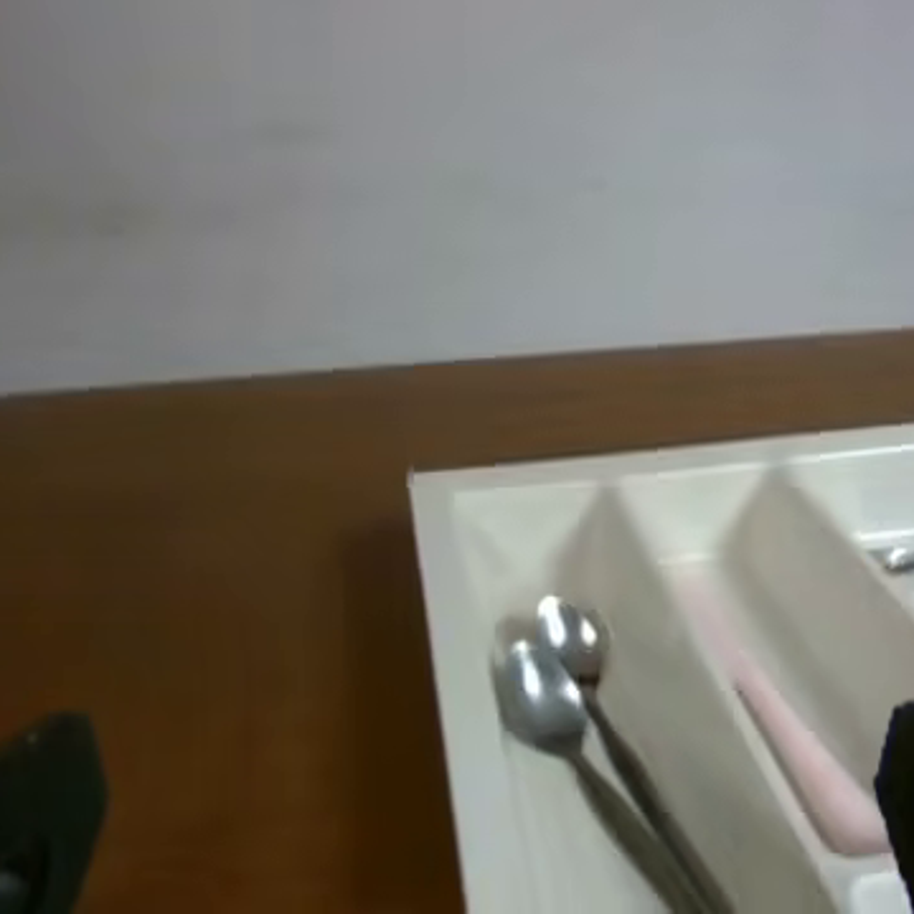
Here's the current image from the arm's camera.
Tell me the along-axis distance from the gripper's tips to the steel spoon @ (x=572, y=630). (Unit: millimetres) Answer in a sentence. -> The fingertips would come level with the steel spoon @ (x=572, y=630) after a forward move of 196 mm.
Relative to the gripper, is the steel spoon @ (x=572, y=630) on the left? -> no
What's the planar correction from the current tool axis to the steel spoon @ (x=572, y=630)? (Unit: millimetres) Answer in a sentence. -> The in-plane displacement from the gripper axis to the steel spoon @ (x=572, y=630) amounts to 31 mm right and 135 mm down.
